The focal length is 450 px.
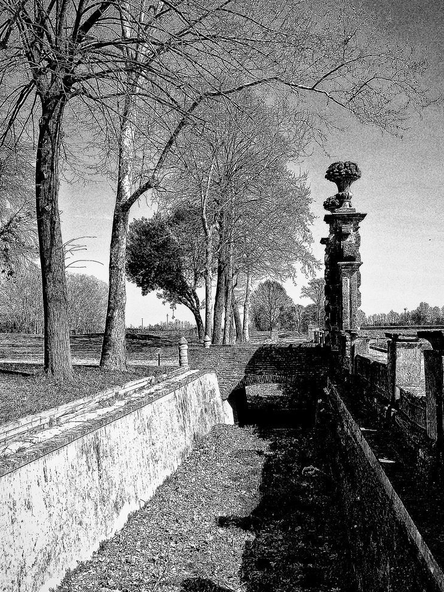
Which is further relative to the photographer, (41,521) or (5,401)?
(5,401)

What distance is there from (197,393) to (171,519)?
4.51m

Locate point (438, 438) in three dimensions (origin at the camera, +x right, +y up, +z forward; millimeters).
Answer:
(1417, -935, 2915)

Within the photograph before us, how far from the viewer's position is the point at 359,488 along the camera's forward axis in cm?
415

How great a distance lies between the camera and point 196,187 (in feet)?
58.7

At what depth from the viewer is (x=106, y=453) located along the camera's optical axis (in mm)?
4721

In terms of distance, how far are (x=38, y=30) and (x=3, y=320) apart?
152 ft

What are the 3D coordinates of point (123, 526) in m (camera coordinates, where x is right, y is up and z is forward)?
(-1.08, -2.54, 4.88)

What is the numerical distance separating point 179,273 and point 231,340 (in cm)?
711

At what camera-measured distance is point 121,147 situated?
1015 centimetres

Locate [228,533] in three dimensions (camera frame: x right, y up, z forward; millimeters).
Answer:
(77, -2797, 5206)

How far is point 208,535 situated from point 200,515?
0.59 meters

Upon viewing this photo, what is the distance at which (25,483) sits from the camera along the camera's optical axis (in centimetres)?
324

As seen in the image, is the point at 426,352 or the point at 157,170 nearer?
the point at 426,352

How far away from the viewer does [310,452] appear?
352 inches

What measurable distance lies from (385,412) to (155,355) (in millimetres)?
13705

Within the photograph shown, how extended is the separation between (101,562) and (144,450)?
1.81 m

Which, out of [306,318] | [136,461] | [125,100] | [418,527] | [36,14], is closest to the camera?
[418,527]

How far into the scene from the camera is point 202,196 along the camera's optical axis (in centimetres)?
1713

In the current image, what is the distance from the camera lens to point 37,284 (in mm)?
47849

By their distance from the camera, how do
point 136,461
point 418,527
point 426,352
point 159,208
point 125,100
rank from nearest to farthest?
point 418,527 → point 426,352 → point 136,461 → point 125,100 → point 159,208

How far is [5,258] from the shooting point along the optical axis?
682 inches
